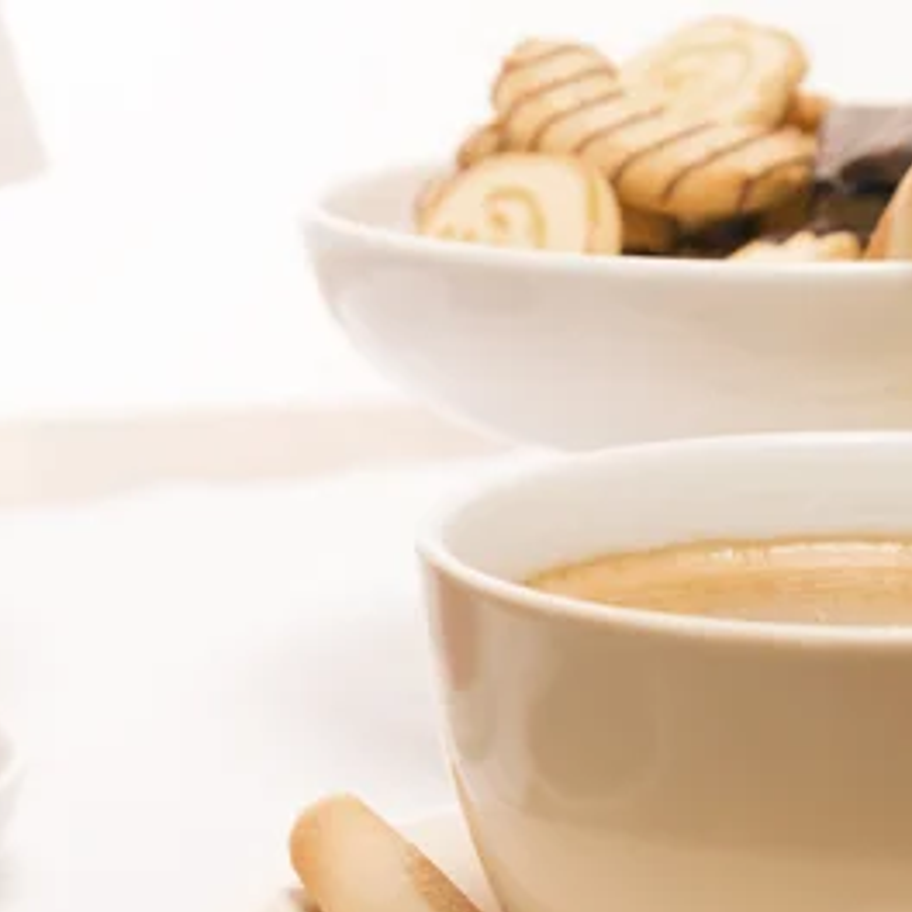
The distance between the lens and the cookie at [644, 139] is 0.69 m.
The photo places the white bowl of cookies at [813, 247] at a depth of 0.67 m.
The distance from the camera to point [772, 727] is 0.49 m.
The 3D distance between the cookie at [644, 139] and the white bowl of cookies at [813, 247] comes to 0.04 m.
Comparing how far point [747, 212] and point [671, 578] are from the camera, the nearer is point [671, 578].
Point [772, 727] and point [316, 671] sit about 0.22 m from each other.
The camera is separated from point [316, 671] by 0.70 m.
The real-world distance between point [747, 212] and point [671, 578] is approximately 0.16 m.
